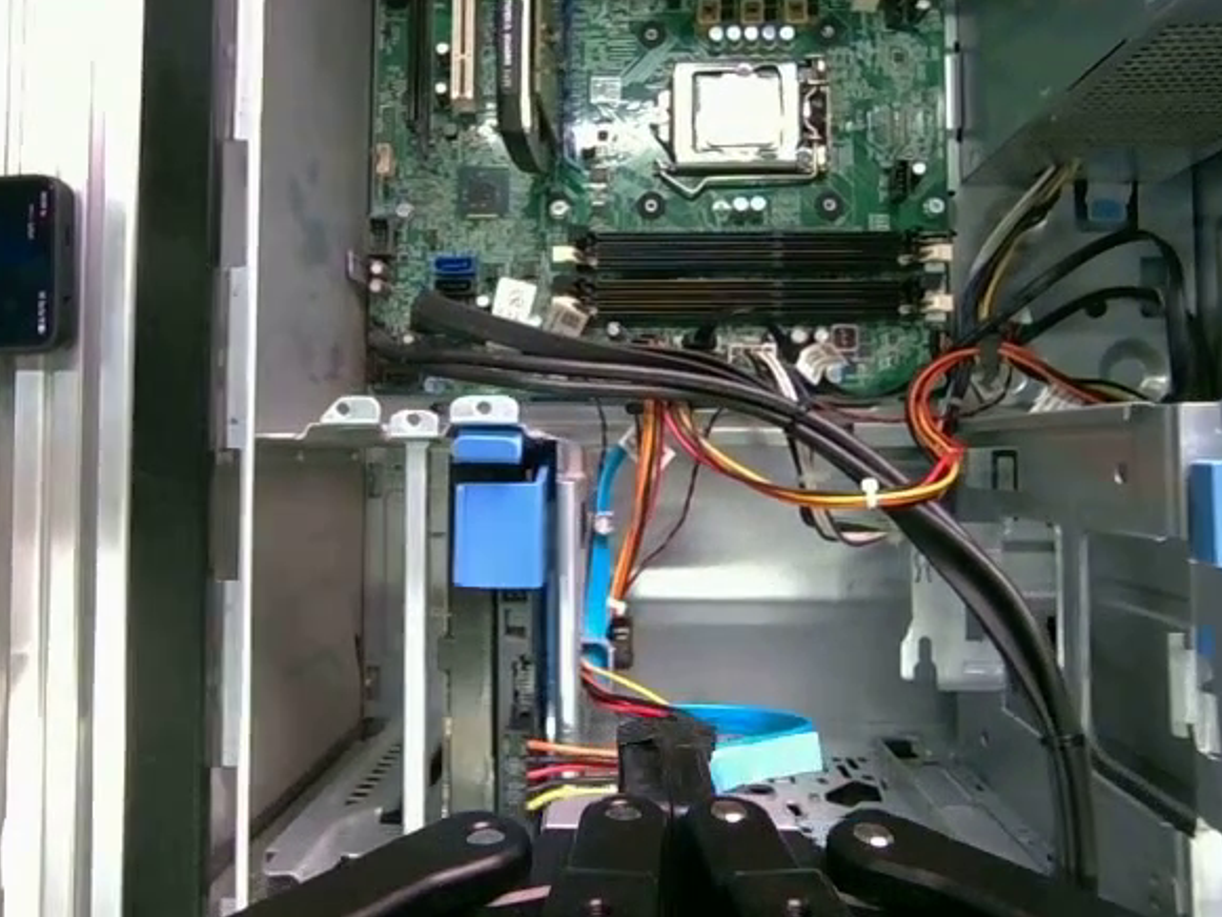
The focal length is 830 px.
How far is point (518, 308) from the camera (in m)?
0.281
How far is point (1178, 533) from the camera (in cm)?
19.8
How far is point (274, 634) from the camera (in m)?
0.262
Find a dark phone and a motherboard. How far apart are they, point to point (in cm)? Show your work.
Dark phone: pixel (5, 226), depth ≈ 36.5 cm
Motherboard: pixel (659, 120), depth ≈ 35.1 cm
Difference in the image plane ≈ 29.2 cm
Depth difference = 36.5 - 35.1 = 1.4 cm
Straight-line distance = sqrt(difference in the image plane^2 + depth difference^2) = sqrt(29.2^2 + 1.4^2) = 29.2 cm
